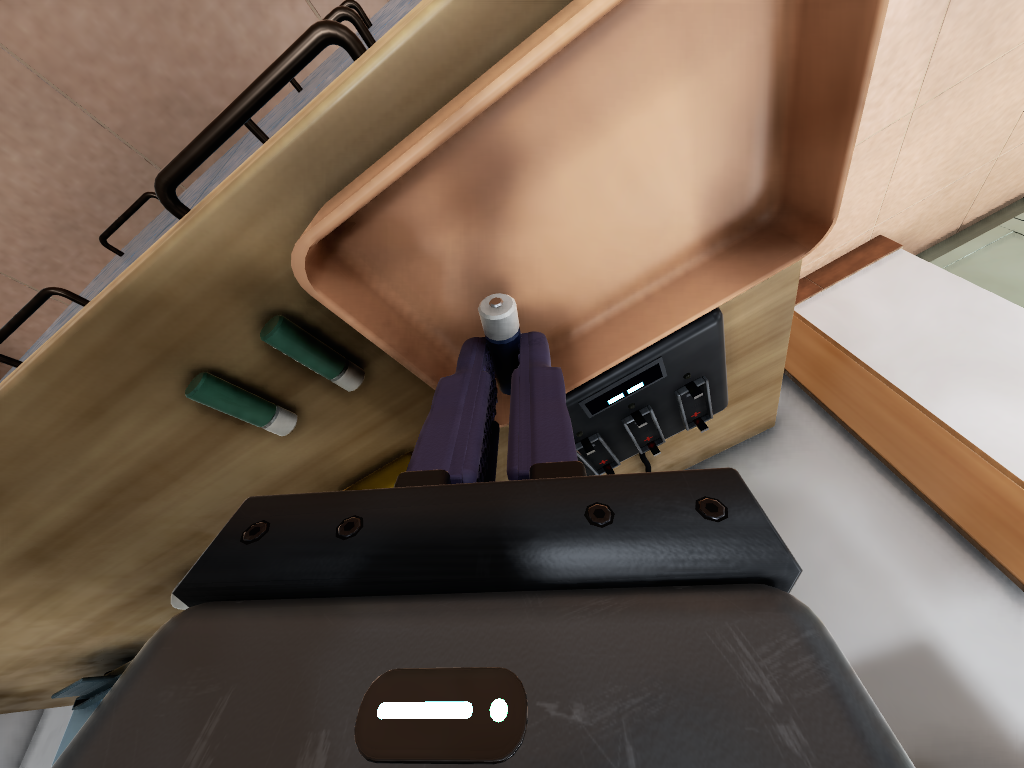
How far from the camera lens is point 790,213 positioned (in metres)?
0.181

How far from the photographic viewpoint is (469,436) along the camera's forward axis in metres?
0.096

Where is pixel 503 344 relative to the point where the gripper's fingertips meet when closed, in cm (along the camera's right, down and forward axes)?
(-0.2, -0.6, -1.7)

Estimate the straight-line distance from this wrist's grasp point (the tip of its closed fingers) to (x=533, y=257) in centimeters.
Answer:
5.6

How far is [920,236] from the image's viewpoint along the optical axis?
5.261ft

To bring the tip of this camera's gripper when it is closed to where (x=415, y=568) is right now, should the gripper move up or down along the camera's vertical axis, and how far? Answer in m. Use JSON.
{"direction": "down", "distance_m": 0.037}

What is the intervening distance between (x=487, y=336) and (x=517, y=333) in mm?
12

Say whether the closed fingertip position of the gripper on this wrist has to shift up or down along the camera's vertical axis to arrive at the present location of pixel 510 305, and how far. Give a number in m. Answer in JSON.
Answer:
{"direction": "up", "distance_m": 0.019}

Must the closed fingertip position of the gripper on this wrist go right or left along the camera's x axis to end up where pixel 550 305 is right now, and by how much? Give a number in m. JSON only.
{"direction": "right", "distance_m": 0.023}

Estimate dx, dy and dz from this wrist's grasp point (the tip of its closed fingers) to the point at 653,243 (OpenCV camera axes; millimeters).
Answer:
(74, -64, 32)

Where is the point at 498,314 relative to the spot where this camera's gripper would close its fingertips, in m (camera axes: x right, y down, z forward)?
(-0.003, -0.016, -0.028)

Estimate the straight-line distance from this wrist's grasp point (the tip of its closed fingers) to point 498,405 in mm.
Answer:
68

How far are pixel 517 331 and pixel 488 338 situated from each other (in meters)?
0.011

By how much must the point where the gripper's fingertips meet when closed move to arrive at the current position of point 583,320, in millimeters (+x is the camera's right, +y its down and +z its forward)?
(43, -28, 57)

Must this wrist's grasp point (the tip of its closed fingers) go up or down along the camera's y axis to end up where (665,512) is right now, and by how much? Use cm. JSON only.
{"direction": "down", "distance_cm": 2.9}

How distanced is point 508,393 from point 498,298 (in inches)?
1.91

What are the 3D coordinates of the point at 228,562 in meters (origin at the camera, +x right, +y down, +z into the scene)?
(-0.047, 0.030, 0.060)

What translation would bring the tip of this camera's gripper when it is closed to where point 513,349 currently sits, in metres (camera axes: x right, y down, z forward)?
(0.002, -0.005, -0.013)

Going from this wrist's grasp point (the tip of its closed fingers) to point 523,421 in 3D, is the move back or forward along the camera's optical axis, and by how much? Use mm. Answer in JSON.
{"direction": "back", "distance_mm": 55}

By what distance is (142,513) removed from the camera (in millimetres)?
233
